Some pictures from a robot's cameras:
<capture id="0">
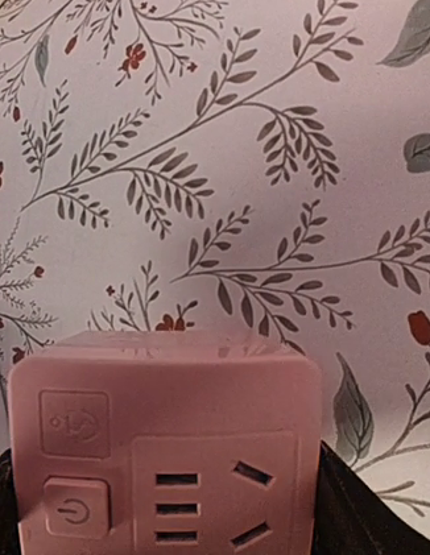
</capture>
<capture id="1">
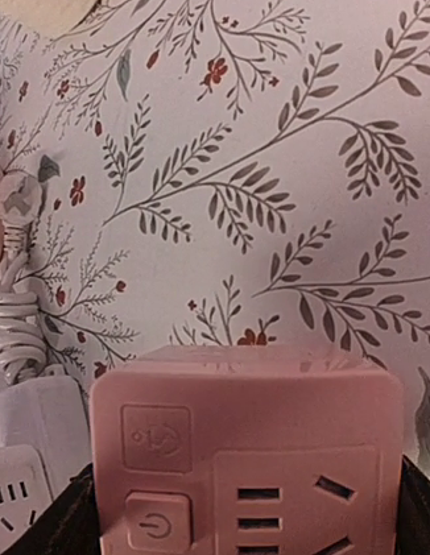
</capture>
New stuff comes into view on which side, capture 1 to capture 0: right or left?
right

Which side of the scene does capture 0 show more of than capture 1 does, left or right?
right

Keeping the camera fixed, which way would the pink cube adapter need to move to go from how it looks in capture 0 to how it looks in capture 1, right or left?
right

